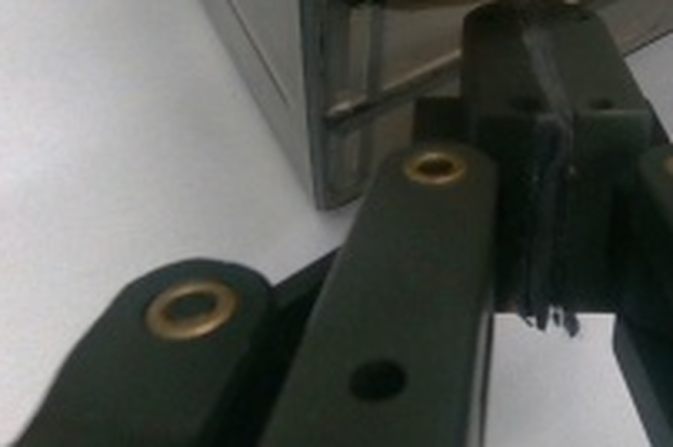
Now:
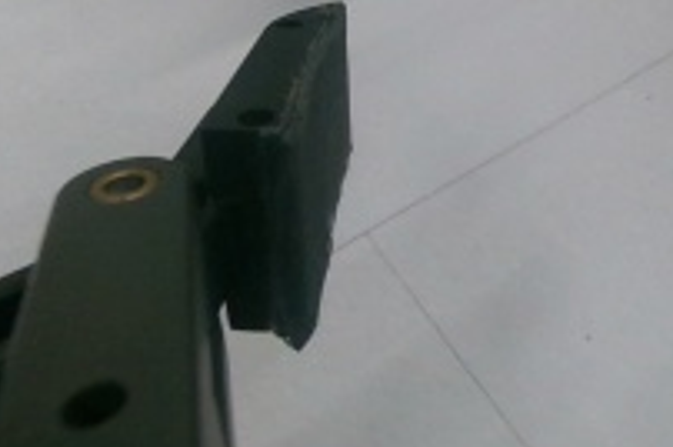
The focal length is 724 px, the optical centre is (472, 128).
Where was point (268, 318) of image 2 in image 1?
on the gripper
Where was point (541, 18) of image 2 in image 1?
out of view
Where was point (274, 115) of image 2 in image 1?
on the gripper
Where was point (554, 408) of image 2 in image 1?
out of view
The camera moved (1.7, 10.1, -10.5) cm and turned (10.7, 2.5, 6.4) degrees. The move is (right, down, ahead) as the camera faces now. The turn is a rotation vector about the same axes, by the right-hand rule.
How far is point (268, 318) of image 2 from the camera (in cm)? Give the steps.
Same point in image 1: it moves with the camera, so can't triangulate
Depth ≈ 8.6 cm
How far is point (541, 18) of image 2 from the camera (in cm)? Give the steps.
Same point in image 1: out of view, so can't triangulate
Depth ≈ 22.6 cm
